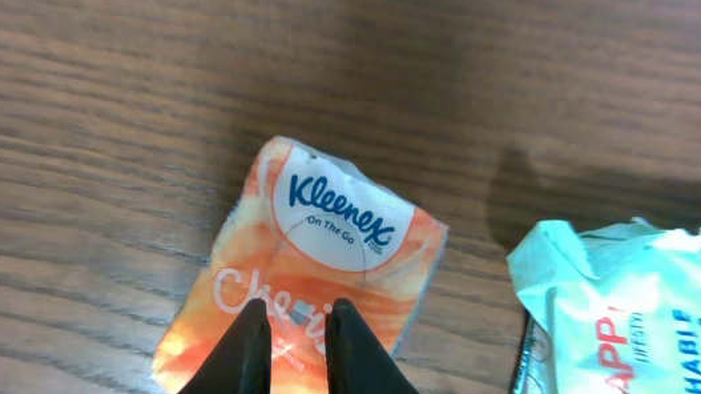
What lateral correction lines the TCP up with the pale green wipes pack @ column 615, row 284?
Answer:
My estimate is 8.1 centimeters right.
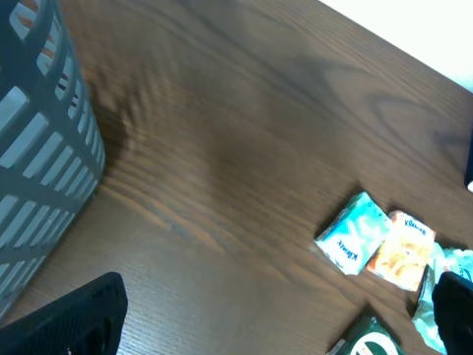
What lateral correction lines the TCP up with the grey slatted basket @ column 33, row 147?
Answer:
My estimate is 12.3 centimeters left.
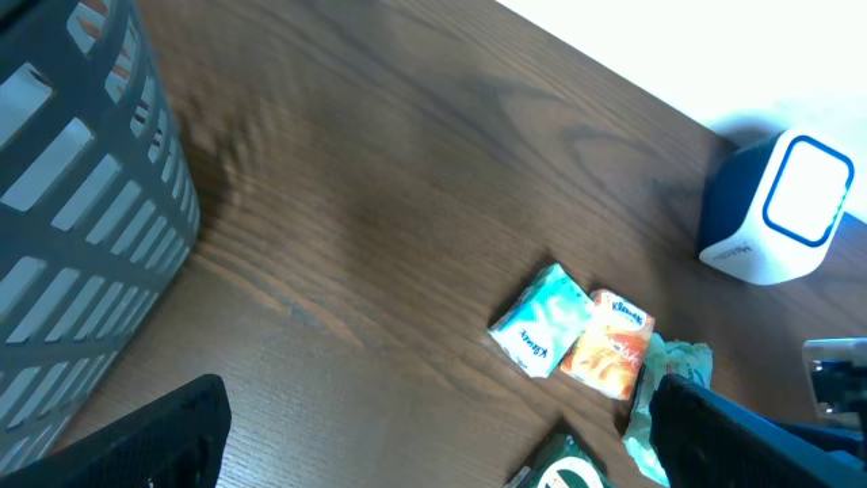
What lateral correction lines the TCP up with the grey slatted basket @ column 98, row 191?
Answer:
My estimate is 12.1 centimeters left.
